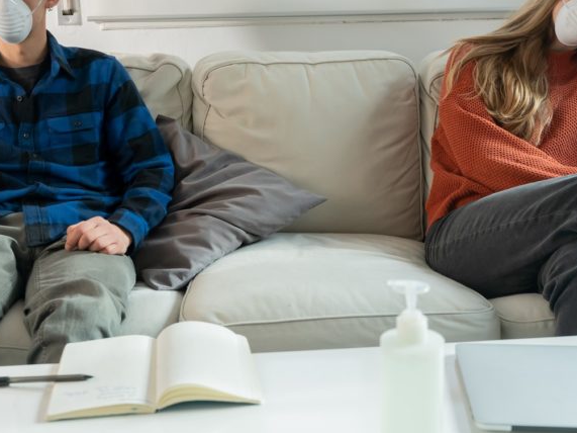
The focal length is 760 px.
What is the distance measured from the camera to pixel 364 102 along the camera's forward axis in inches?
74.7

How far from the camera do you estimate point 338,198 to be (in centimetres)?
186

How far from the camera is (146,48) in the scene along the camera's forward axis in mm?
2218

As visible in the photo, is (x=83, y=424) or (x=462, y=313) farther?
(x=462, y=313)

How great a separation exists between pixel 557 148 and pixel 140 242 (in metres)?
0.94

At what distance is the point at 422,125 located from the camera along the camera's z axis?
1.97 meters

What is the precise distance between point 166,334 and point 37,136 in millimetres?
841

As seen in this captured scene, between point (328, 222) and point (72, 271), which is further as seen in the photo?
point (328, 222)

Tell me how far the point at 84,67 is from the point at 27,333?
0.67 m

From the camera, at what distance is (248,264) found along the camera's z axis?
60.7 inches

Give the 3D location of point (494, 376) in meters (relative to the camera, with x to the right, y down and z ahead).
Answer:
(0.24, 0.18, 0.89)

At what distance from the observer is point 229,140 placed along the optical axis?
6.16ft

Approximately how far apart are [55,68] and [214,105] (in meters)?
0.41

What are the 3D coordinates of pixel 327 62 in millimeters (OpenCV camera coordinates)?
(101, -396, 1940)

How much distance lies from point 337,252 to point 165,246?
368 millimetres

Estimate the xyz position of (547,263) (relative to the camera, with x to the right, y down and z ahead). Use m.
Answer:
(0.48, 0.09, 1.42)

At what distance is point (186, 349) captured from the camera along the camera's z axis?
919 millimetres

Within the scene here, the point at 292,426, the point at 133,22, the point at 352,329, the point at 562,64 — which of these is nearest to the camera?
the point at 292,426

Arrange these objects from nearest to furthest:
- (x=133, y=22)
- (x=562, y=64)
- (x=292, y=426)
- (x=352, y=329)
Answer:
1. (x=292, y=426)
2. (x=352, y=329)
3. (x=562, y=64)
4. (x=133, y=22)

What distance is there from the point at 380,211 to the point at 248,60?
511 millimetres

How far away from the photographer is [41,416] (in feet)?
2.76

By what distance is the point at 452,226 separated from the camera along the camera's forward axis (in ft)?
5.20

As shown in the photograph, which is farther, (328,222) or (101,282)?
(328,222)
